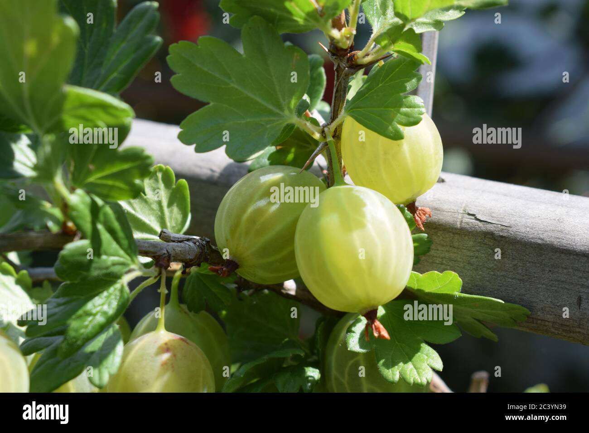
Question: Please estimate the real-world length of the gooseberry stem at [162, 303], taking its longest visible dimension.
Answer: roughly 1.1 cm

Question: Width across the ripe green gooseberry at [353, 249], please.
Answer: roughly 2.1 cm

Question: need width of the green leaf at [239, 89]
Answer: roughly 2.7 cm

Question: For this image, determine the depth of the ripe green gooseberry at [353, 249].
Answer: roughly 14.2 cm

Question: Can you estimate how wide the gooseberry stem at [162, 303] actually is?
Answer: roughly 0.1 cm

